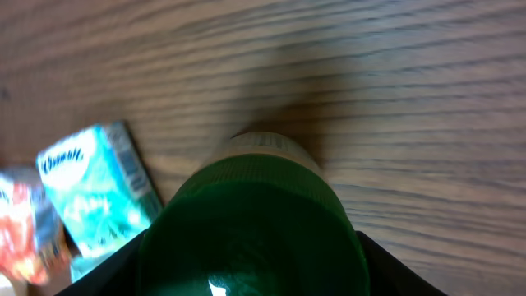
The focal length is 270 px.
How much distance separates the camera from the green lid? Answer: 6.7 cm
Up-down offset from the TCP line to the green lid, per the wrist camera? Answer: 2.3 cm up
